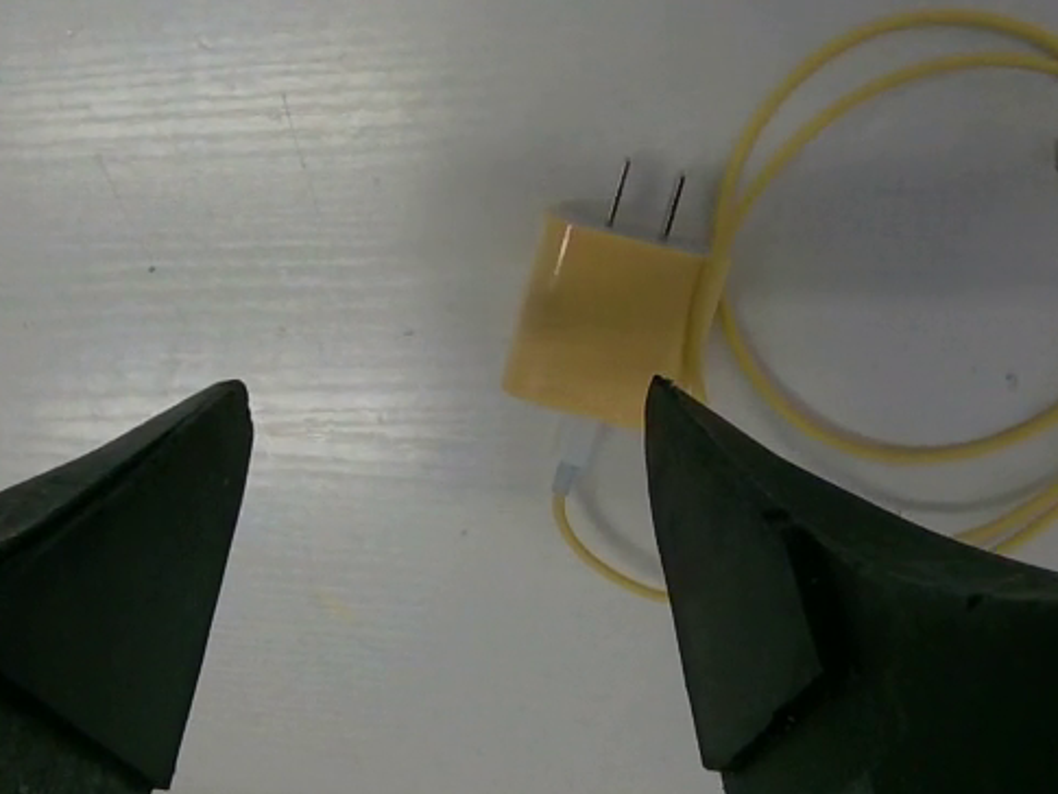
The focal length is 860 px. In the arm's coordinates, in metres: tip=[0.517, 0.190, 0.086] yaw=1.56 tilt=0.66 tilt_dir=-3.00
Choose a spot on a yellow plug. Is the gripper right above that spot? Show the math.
Yellow plug: pixel (603, 317)
Where the gripper would land: (486, 312)
Error right in the image ≈ 0.028 m
Error up in the image ≈ 0.005 m
Image right, in the arm's axes = (cos(yaw), sin(yaw)) = (cos(1.56), sin(1.56)) = (0.011, 1.000)
Image up, in the arm's axes = (-sin(yaw), cos(yaw)) = (-1.000, 0.011)
Move = error right * image right + error up * image up = 0.028 * (0.011, 1.000) + 0.005 * (-1.000, 0.011) = (-0.005, 0.028) m
Target = tip + move = (0.517, 0.190) + (-0.005, 0.028) = (0.512, 0.218) m
Length of the move = sqrt((-0.005)^2 + 0.028^2) = 0.028 m
Lined up (within 0.02 m)? 0.028 >= 0.02, so no
